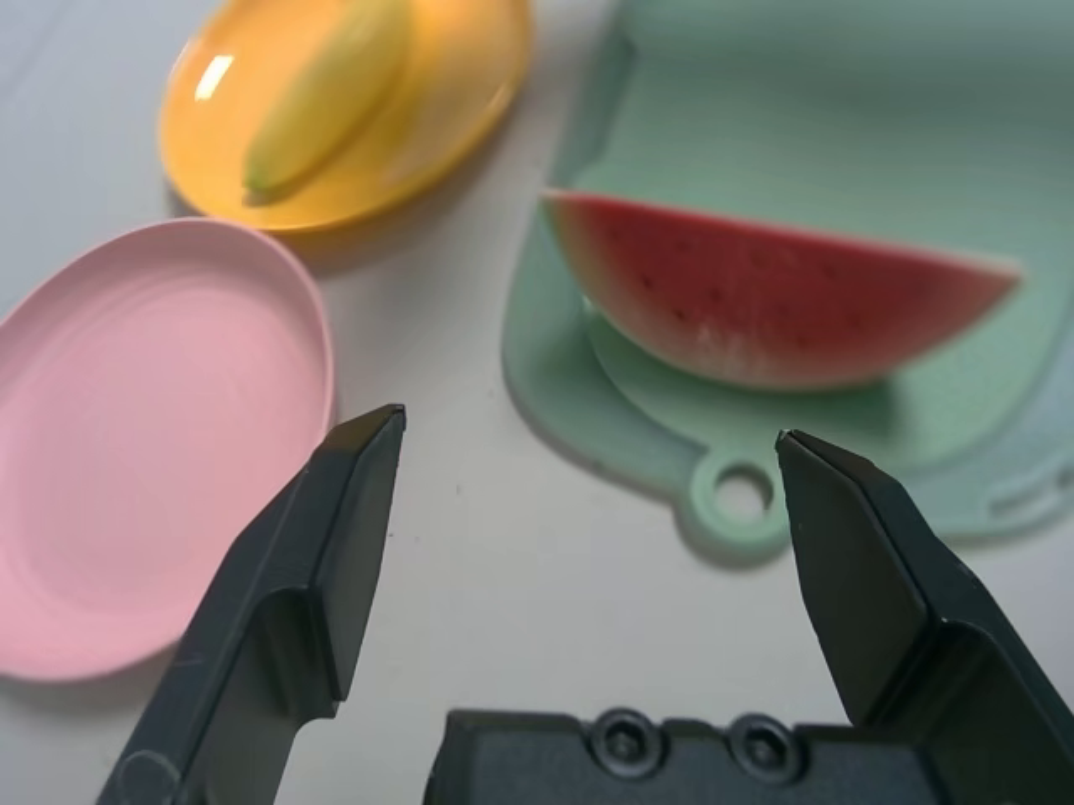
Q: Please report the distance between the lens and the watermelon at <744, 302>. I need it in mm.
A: I'd say 190 millimetres.
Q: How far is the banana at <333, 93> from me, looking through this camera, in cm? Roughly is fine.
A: The camera is 32 centimetres from the banana at <333, 93>.
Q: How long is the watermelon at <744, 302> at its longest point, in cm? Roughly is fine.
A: About 11 centimetres, I think.
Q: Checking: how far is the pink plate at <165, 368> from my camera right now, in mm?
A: The camera is 296 millimetres from the pink plate at <165, 368>.
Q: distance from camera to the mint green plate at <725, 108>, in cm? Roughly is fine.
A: Its depth is about 28 centimetres.
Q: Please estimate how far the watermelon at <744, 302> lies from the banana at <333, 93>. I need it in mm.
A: 234 millimetres or so.
